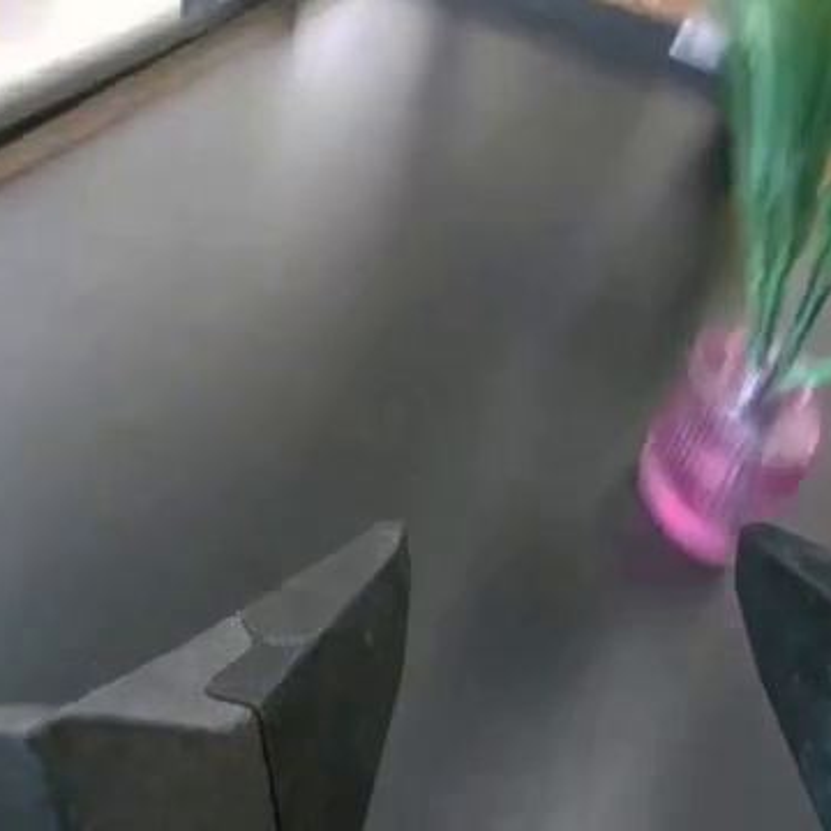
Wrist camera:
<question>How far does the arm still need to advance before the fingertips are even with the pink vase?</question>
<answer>0.153 m</answer>
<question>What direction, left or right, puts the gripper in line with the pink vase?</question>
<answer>Right</answer>
